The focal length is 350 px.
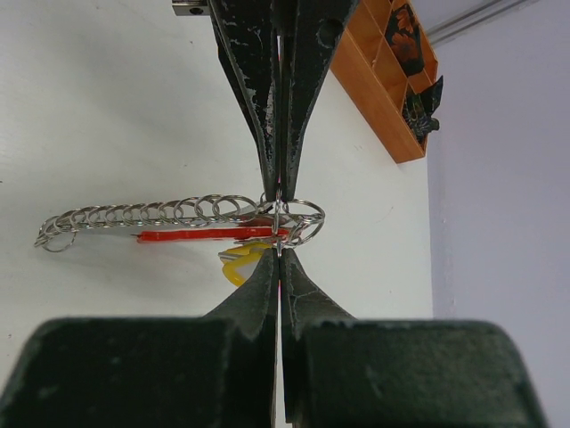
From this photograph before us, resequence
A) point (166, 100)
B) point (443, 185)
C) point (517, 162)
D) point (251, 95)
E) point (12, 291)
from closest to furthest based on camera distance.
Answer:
point (251, 95) < point (12, 291) < point (166, 100) < point (517, 162) < point (443, 185)

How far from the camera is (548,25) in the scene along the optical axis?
61.1cm

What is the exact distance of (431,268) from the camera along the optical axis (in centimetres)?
62.8

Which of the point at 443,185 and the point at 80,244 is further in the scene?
the point at 443,185

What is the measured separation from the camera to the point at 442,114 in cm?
71.6

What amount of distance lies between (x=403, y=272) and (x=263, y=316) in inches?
19.99

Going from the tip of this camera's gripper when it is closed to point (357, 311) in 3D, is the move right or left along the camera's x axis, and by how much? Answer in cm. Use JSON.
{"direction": "right", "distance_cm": 9.3}

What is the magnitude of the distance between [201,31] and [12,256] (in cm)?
24.2

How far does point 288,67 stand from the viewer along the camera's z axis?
0.118 metres

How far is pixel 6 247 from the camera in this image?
0.636 ft

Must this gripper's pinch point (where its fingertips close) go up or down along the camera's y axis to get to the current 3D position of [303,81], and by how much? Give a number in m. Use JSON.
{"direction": "up", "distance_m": 0.063}

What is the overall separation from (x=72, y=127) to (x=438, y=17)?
2.483 feet

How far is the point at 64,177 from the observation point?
22.0 cm

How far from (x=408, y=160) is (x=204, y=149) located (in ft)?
1.270

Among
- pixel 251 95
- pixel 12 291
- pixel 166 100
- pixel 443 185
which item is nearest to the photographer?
pixel 251 95

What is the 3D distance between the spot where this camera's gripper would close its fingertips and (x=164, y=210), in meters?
0.073

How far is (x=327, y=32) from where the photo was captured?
0.109 metres

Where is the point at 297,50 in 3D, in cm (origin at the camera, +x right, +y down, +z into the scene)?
(0.4, -5.3, 11.1)

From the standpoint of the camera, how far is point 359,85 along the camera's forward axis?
0.482 meters

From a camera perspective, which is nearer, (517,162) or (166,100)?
(166,100)

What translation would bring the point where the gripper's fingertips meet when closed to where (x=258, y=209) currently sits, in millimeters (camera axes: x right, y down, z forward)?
(-10, -19, 14)

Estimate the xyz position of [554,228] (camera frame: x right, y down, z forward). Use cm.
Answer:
(41.5, 2.1, 53.0)

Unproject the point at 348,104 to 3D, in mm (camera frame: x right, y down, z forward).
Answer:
(92, -159, 499)

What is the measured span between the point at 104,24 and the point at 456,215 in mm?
615

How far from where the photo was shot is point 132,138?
0.840 ft

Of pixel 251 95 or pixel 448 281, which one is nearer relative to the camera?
pixel 251 95

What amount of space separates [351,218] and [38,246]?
344mm
